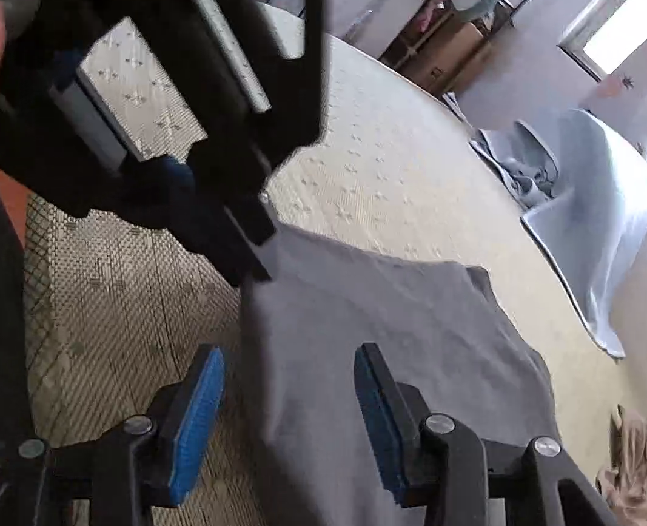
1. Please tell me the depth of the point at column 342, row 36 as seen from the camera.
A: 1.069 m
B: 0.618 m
A
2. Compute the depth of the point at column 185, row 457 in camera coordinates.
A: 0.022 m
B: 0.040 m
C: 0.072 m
C
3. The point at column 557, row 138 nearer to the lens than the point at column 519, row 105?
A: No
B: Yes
B
